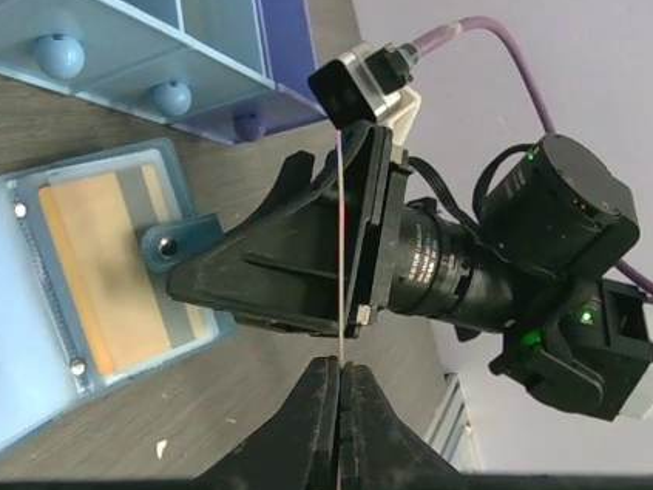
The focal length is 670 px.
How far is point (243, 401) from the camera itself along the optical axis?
0.415 m

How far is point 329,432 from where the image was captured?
97 mm

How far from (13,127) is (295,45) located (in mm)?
197

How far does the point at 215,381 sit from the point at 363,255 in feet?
0.454

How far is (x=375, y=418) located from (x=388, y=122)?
0.265m

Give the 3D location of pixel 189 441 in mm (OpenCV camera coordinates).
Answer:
(-75, 107, 361)

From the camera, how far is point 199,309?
1.149 ft

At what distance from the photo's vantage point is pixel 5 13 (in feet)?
0.828

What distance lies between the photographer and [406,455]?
8.7 cm

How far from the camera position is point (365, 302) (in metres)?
0.312

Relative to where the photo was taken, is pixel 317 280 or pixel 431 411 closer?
pixel 317 280

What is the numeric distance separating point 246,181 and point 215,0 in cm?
13.0

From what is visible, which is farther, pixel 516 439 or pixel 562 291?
pixel 516 439

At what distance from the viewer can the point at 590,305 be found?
0.366 metres

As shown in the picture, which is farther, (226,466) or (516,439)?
(516,439)

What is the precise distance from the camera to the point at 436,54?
771 millimetres

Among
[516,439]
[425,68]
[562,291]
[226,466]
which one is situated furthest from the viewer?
[516,439]

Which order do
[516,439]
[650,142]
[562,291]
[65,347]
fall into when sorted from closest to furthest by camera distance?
[65,347]
[562,291]
[650,142]
[516,439]

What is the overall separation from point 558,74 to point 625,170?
0.129 meters

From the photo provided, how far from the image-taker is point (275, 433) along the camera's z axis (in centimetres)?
9.7

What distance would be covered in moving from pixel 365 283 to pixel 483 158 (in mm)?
506

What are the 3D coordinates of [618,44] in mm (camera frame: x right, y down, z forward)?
(308, -211, 704)

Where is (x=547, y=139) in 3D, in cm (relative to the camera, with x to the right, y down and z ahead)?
(10.9, -5.1, 32.9)
